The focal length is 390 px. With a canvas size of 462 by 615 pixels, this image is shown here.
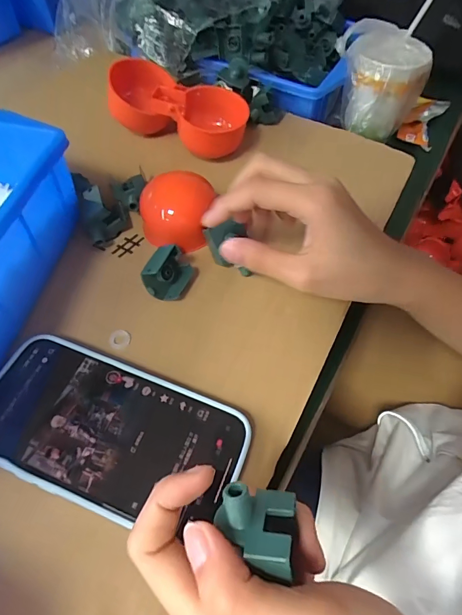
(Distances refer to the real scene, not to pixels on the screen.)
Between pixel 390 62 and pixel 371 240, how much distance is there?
0.773 feet

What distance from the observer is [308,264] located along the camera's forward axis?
229 mm

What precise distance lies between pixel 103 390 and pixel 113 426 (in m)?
0.023

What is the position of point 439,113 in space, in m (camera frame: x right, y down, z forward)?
(0.261, -0.243, 0.483)

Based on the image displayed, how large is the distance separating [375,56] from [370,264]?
0.251 metres

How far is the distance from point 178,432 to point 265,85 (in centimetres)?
34.9

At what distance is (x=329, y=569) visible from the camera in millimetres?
322

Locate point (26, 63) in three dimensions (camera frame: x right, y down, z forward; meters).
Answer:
(-0.293, -0.351, 0.554)

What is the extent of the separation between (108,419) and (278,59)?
390 mm

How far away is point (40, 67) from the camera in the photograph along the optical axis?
1.811 ft

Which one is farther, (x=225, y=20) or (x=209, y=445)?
(x=225, y=20)

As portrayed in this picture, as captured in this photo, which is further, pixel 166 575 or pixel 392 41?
pixel 392 41

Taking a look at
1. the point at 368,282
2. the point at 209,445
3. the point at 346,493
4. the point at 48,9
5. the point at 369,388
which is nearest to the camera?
the point at 209,445

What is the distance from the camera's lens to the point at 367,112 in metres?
0.380

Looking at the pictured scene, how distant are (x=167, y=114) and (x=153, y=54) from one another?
0.353 ft

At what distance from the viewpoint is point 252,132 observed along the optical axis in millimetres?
385

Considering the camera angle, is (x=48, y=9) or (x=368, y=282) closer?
(x=368, y=282)

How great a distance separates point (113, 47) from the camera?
0.453m

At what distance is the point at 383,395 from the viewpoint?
1.557ft

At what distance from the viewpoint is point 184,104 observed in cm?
34.7

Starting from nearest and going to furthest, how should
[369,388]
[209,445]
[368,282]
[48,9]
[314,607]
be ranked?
[314,607] < [209,445] < [368,282] < [369,388] < [48,9]

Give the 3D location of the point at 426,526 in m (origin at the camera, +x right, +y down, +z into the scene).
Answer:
(0.135, 0.152, 0.267)

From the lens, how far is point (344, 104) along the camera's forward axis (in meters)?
0.405
